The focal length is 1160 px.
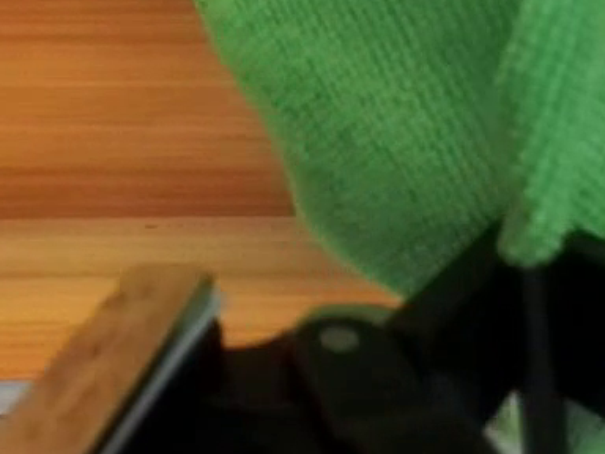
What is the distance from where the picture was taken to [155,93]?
0.26 metres

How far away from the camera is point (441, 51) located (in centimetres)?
16.4

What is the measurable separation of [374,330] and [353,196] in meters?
0.05

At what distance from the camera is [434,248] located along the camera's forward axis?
0.17 metres

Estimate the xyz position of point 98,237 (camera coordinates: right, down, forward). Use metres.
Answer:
(-0.048, 0.002, 0.277)

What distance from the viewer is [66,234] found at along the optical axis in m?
0.28

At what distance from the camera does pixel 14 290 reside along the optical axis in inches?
11.23

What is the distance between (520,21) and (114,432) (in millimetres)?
77

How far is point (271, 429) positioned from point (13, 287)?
186 mm

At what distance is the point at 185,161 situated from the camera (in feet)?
0.87

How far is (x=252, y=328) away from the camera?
28.6cm

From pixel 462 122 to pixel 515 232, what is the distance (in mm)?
20

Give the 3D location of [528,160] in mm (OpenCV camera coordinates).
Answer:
(30, -9, 151)

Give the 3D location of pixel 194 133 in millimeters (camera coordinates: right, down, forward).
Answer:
(-24, -21, 261)

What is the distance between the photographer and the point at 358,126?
171 mm

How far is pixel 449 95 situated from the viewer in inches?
6.45
